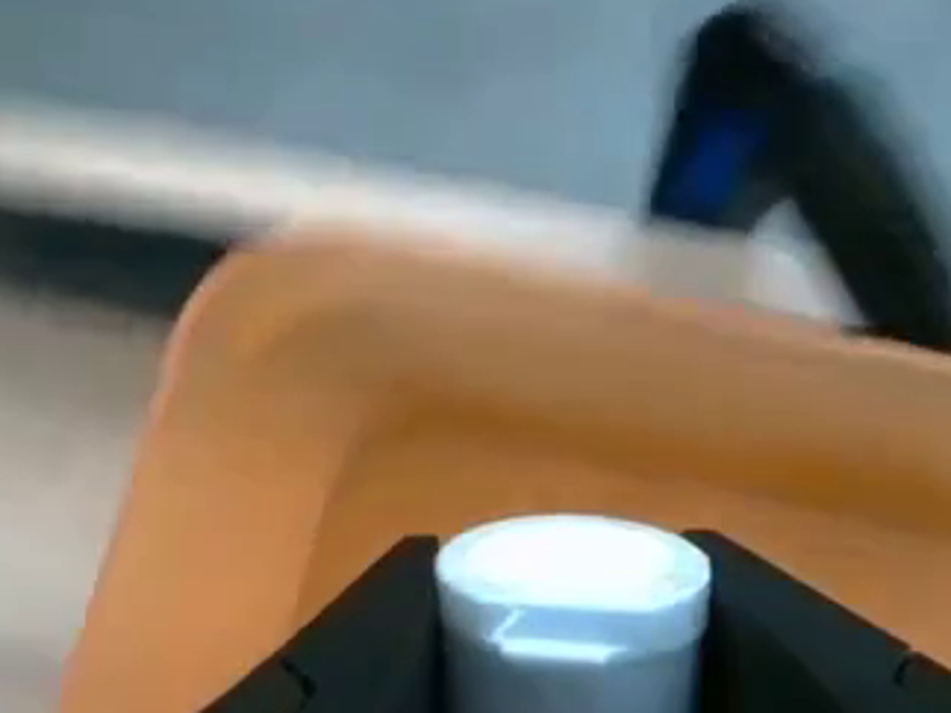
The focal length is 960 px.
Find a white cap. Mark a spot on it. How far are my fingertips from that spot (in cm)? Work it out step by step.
Where the fingertips would meet: pixel (574, 565), depth ~ 10.9 cm
White cap: pixel (569, 590), depth ~ 8.7 cm
Forward = object depth - fingertip depth = 8.7 - 10.9 = -2.2 cm
Right of the fingertips ~ -0.3 cm
Down from the fingertips ~ -0.2 cm
Total distance = sqrt(forward**2 + right**2 + down**2) = sqrt((-2.2)**2 + (-0.3)**2 + (-0.2)**2) = 2.2 cm
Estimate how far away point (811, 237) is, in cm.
17.8
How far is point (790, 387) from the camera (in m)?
0.152
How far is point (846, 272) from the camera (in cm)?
17.3
